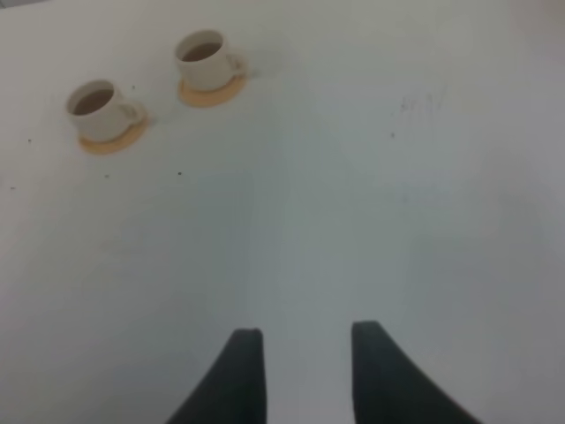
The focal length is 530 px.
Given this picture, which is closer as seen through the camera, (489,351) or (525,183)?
(489,351)

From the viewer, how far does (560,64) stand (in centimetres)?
49.6

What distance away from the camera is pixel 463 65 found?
0.519m

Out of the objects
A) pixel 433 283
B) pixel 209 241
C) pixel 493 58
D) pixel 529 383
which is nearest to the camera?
pixel 529 383

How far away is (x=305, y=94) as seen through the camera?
1.776 ft

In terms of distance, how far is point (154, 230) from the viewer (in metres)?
0.469

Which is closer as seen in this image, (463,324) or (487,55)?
(463,324)

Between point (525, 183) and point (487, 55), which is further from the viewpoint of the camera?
point (487, 55)

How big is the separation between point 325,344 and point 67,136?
370mm

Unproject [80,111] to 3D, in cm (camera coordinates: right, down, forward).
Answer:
(-20.2, -10.5, 54.3)

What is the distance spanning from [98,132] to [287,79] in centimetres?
20.0

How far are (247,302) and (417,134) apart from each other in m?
0.212

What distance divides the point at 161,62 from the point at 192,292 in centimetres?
31.9

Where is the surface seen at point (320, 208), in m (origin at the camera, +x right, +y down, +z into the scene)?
(0.034, -0.006, 0.448)

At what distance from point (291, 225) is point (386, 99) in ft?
0.543

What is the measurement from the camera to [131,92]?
59.8 centimetres

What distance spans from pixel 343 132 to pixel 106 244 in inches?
9.36

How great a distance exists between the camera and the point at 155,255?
17.84 inches

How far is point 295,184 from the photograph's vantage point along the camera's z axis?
472 mm

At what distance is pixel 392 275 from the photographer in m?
0.398

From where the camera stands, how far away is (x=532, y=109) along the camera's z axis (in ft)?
1.532

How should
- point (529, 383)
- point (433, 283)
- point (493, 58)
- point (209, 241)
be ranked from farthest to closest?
point (493, 58) → point (209, 241) → point (433, 283) → point (529, 383)

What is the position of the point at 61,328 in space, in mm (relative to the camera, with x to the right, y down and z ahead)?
(-176, 90, 431)
